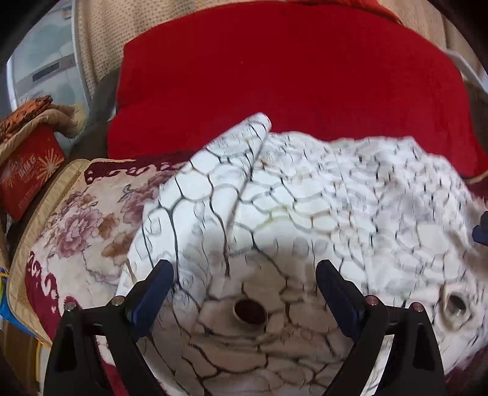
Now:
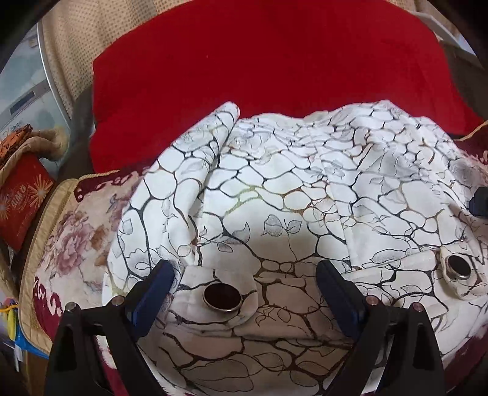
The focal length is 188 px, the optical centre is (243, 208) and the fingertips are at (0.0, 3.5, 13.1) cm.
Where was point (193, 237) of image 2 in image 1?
[223, 246]
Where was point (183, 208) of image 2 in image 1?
[222, 214]
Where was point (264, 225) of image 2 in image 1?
[292, 244]
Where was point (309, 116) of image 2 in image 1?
[336, 142]
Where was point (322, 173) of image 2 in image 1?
[347, 202]
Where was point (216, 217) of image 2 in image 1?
[246, 229]
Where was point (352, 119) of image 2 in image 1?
[377, 152]
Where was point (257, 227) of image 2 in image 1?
[285, 245]
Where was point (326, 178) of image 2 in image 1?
[350, 207]
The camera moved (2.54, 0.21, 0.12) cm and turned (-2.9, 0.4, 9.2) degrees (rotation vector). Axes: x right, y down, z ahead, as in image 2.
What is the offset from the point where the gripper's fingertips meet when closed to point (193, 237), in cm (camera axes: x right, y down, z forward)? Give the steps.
In image 1: (223, 246)
Lens distortion: small
With the camera's turn undone = (223, 246) rotated by (2.9, -0.4, -9.2) degrees = (227, 239)
Parallax in x = 227 - 193 = 34 px
Pixels from centre = 227 - 243 = -16 px
Depth = (focal length × move right - pixels from centre × move ahead) / parallax = (188 × 2.54 - (-16) × 0.12) / 34 = (477.52 - (-1.92)) / 34 = 479.44 / 34 = 14.1 cm
Right of the camera ≈ -3.9 cm
Down from the camera ≈ 2.2 cm
From the fingertips = (right, down, depth) - fingertips = (-3.9, 2.2, 14.1) - (0.0, 3.5, 13.1) = (-3.9, -1.3, 1.0) cm
Between the fingers? maybe
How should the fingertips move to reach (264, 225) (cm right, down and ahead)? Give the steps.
In image 1: (292, 244)
Lens distortion: small
With the camera's turn undone = (292, 244) rotated by (2.9, -0.4, -9.2) degrees = (295, 226)
Parallax in x = 295 - 264 = 31 px
Pixels from centre = 295 - 243 = 52 px
Depth = (focal length × move right - pixels from centre × move ahead) / parallax = (188 × 2.54 - 52 × 0.12) / 31 = (477.52 - 6.24) / 31 = 471.28 / 31 = 15.2 cm
Right of the camera = (x - centre x) × depth / focal length = (264 - 243) × 15.2 / 188 = 1.7 cm
Down from the camera = (y - centre y) × depth / focal length = (225 - 208) × 15.2 / 188 = 1.4 cm
From the fingertips = (right, down, depth) - fingertips = (1.7, 1.4, 15.2) - (0.0, 3.5, 13.1) = (1.7, -2.1, 2.1) cm
Between the fingers? no
